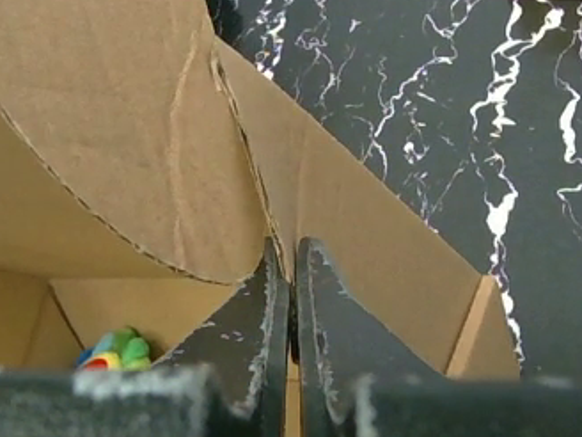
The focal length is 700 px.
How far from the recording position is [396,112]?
44.7 cm

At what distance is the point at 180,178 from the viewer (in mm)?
122

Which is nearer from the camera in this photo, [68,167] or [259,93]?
[68,167]

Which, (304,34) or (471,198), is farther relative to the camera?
(304,34)

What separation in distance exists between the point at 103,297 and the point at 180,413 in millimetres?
359

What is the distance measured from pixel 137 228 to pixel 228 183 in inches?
0.84

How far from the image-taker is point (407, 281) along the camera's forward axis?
0.195 meters

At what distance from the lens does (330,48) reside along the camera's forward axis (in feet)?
1.751

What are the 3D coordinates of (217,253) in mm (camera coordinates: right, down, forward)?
(-13, 6, 126)

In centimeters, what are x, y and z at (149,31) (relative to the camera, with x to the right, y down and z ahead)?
(-2.4, -3.3, 11.9)

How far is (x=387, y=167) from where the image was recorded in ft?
1.367

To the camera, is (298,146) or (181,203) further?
(298,146)

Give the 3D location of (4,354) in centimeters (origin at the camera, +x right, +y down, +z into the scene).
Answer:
(-15.0, 7.1, 37.1)

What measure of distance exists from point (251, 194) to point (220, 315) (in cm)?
3.6

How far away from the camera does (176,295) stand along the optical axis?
34.4 centimetres

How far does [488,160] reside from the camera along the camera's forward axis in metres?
0.384

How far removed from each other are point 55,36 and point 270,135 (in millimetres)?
48

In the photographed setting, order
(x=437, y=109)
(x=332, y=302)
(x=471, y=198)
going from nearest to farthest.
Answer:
(x=332, y=302), (x=471, y=198), (x=437, y=109)

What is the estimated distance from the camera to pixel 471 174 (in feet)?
1.257

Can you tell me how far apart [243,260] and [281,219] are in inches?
0.53

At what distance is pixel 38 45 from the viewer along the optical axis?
0.345 ft

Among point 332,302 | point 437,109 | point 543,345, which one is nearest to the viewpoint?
point 332,302

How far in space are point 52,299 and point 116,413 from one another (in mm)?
385
